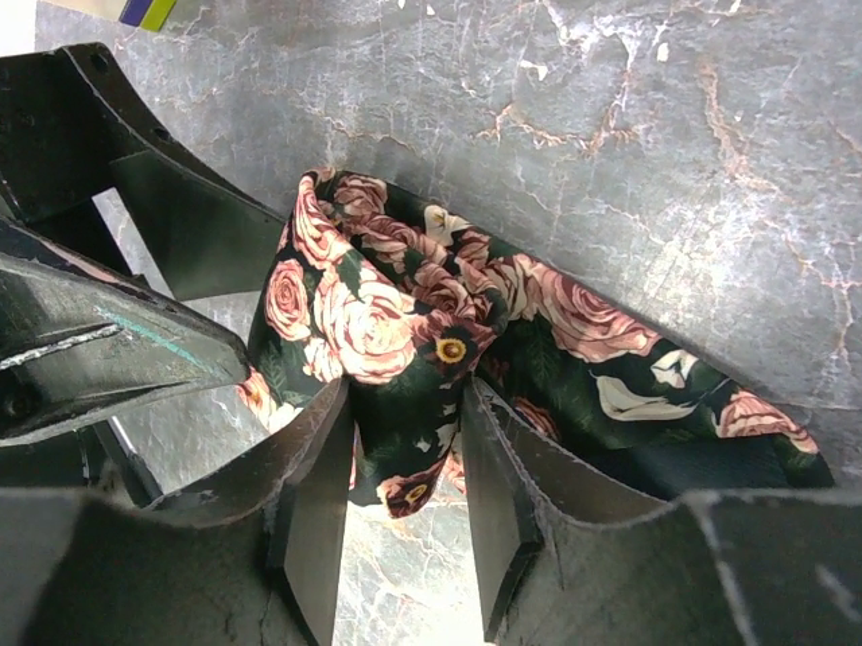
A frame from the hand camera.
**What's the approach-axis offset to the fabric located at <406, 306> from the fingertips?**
About 0.006 metres along the axis.

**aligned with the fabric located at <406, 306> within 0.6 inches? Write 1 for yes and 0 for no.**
0

